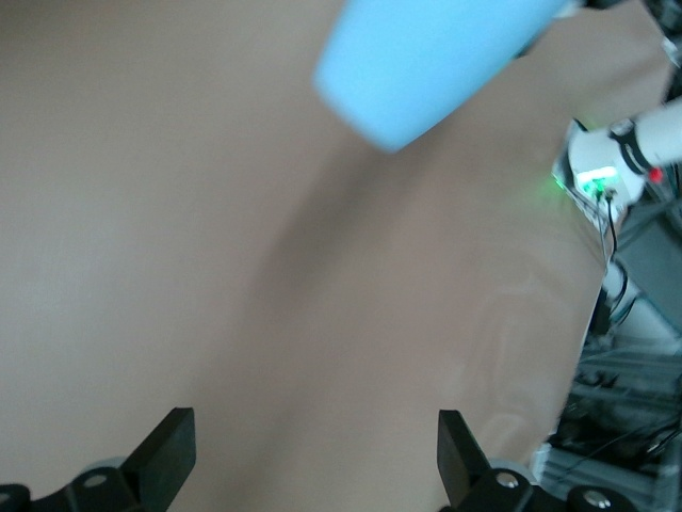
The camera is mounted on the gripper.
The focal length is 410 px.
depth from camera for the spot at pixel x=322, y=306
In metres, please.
0.615 metres
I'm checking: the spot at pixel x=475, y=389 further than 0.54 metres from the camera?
yes
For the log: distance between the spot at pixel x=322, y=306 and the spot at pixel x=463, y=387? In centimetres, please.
30.9 centimetres
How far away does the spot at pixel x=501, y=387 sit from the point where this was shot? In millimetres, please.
771 millimetres
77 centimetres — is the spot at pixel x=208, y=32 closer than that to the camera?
yes
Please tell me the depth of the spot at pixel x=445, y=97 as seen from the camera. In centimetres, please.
17.6 centimetres
